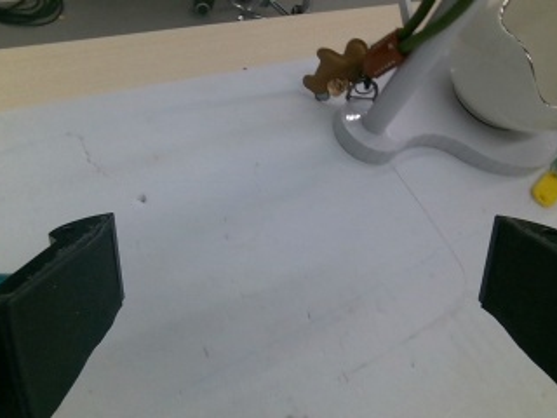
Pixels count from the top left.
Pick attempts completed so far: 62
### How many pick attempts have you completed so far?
62 pick attempts

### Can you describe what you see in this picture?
Between two dark gripper fingers is a mostly bare, scuffed white surface, with a brown figure-shaped charm, a white stand and a pale rounded container near the top.

### Check whether the distance from the camera to pixel <308, 382> exceeds 0.1 m.
yes

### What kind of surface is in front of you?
A scuffed white tabletop

### Determine the distance from the small brown gingerbread-figure charm @ <336, 68> to pixel <350, 260>. Report lengths in metres.
approx. 0.154 m

